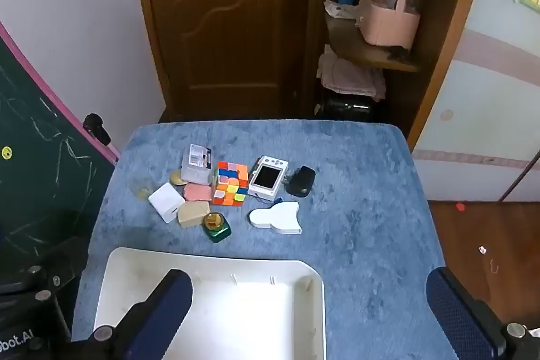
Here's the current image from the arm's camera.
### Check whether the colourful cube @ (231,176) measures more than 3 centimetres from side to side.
Yes.

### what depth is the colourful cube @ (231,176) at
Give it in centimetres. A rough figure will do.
Around 46 centimetres.

